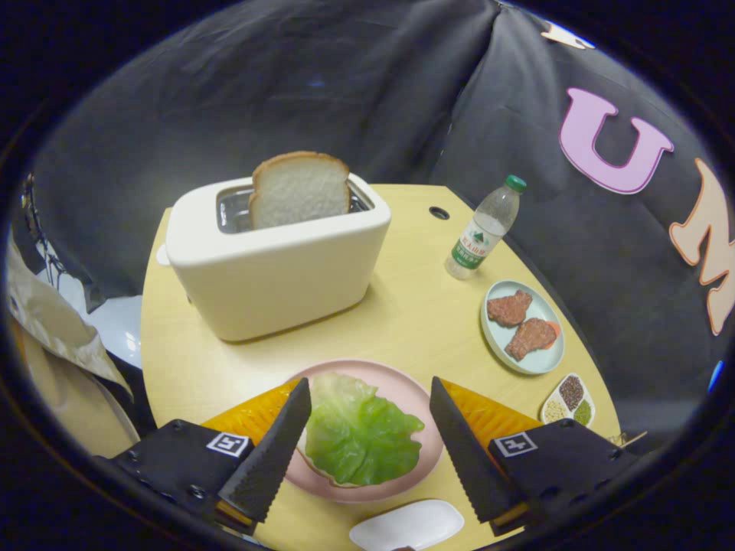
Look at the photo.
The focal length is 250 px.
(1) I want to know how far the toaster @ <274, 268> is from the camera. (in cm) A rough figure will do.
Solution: approximately 21 cm
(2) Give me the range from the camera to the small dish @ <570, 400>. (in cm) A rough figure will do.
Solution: approximately 28 cm
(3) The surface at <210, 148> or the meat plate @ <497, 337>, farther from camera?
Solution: the surface at <210, 148>
